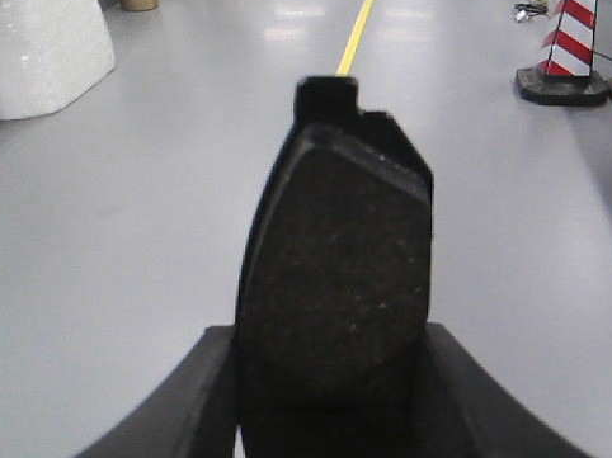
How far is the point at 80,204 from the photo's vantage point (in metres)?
2.125

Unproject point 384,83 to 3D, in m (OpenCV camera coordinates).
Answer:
(0.372, -0.697, 2.961)

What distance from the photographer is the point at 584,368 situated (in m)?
1.468

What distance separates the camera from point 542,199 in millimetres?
2077

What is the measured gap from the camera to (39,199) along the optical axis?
7.111ft

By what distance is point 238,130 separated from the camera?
257.5 cm

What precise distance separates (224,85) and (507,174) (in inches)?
56.51

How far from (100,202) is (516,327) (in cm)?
138.3

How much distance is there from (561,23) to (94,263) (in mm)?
2110

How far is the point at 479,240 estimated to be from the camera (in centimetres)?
189.2

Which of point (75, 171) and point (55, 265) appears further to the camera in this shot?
point (75, 171)

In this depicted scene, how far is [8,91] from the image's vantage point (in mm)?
2662

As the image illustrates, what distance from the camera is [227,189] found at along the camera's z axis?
2176 mm

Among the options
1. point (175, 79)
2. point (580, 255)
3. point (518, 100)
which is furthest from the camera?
point (175, 79)

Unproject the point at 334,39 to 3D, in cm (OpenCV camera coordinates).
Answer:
(16.1, -106.9, 350.9)

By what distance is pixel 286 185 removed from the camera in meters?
0.122

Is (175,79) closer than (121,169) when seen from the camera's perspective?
No

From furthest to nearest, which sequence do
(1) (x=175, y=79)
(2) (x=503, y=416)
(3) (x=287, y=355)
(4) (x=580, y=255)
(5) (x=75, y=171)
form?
1. (1) (x=175, y=79)
2. (5) (x=75, y=171)
3. (4) (x=580, y=255)
4. (3) (x=287, y=355)
5. (2) (x=503, y=416)

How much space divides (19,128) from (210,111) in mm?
784

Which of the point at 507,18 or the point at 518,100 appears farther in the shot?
the point at 507,18

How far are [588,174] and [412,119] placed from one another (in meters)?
0.745

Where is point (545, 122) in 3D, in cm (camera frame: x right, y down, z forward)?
(99.2, -44.3, 256.9)

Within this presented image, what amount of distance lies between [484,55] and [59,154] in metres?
2.150
